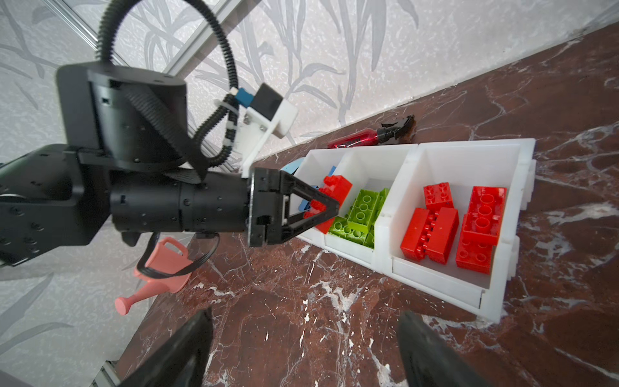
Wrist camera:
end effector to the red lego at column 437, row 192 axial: 8.3 in
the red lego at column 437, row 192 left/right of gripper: right
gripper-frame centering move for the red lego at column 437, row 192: right 7.6 in / down 1.8 in
